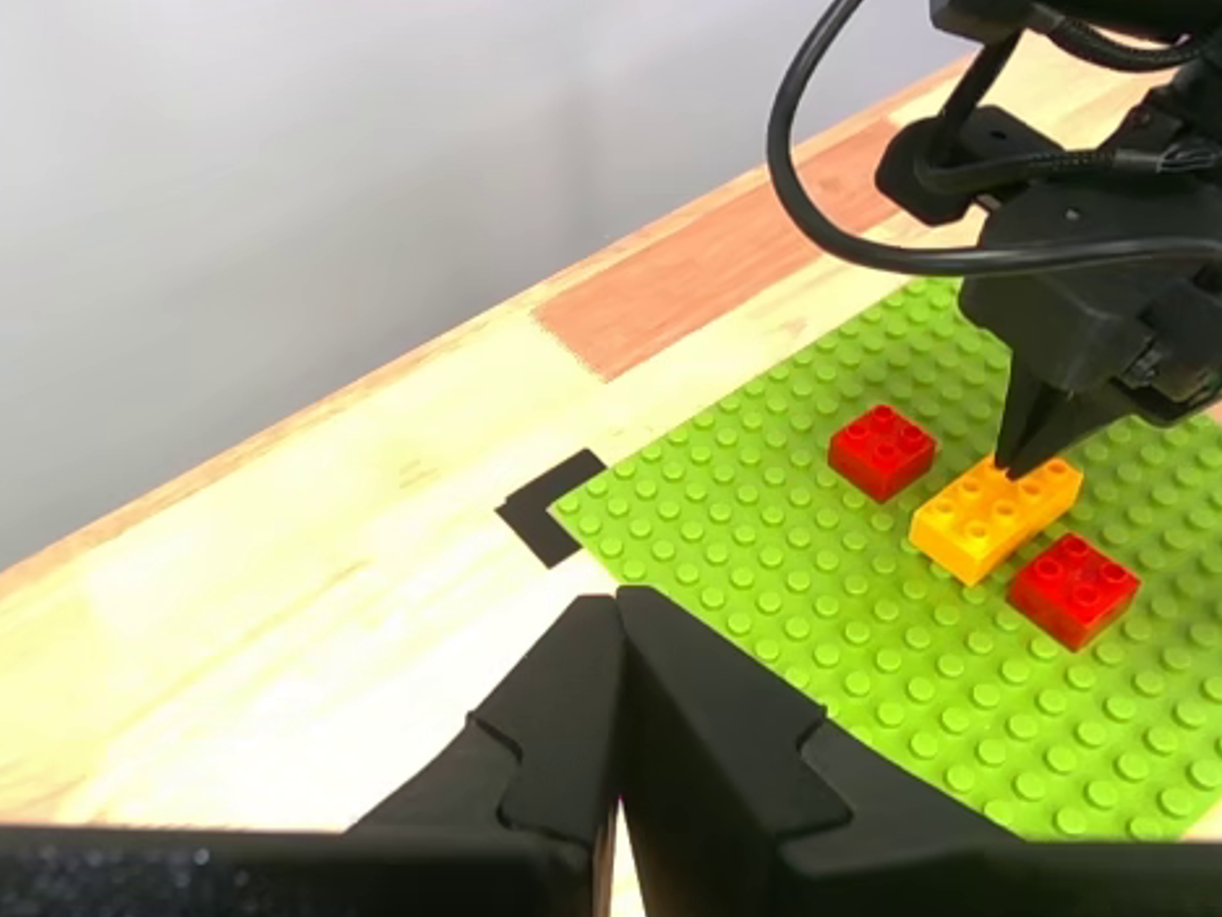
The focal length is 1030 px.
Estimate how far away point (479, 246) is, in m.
1.24
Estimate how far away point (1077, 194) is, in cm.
29.9
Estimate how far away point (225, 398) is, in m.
1.15
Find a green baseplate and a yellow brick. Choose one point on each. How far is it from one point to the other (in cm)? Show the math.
Green baseplate: at (1113, 740), depth ≈ 36.3 cm
Yellow brick: at (985, 513), depth ≈ 41.1 cm
Gap across the image ≈ 8.2 cm
Depth gap = 41.1 − 36.3 = 4.8 cm
Straight-line distance = √(gap across the image² + depth gap²) = √(8.2² + 4.8²) = 9.5 cm
